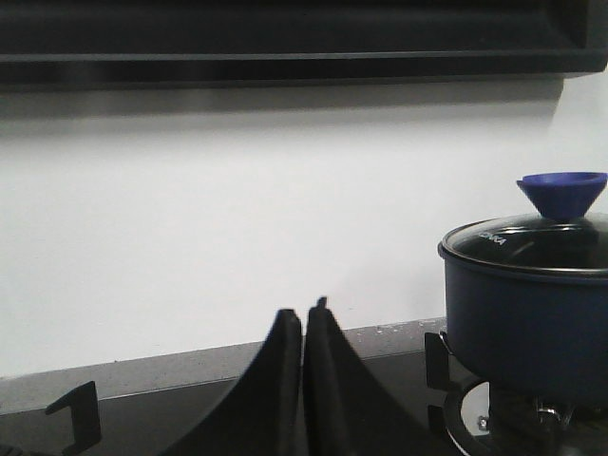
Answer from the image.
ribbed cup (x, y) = no ribbed cup in view
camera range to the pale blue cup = not in the image
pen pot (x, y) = can't see any pen pot
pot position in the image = column 527, row 318
